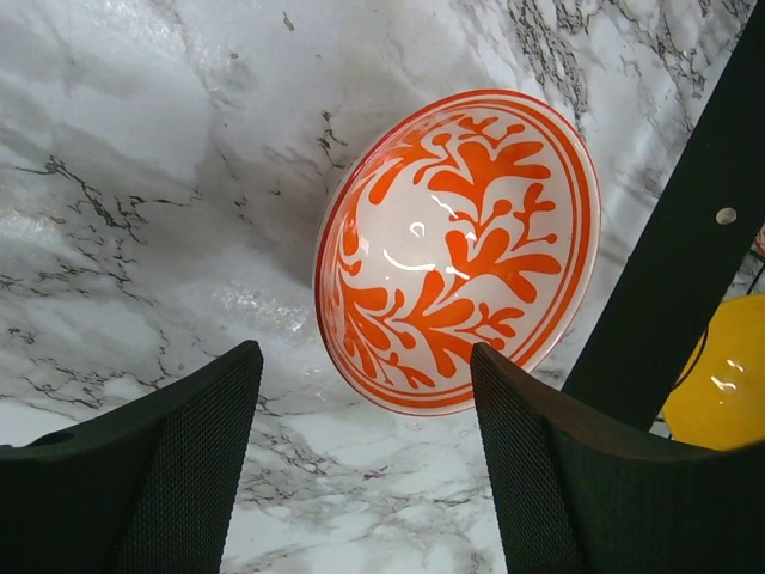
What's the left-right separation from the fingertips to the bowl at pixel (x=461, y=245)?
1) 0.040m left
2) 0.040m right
2)

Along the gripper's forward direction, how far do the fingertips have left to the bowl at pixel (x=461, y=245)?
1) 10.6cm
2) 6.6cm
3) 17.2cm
2)

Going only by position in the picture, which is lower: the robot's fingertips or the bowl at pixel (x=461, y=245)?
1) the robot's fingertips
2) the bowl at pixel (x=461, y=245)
1)

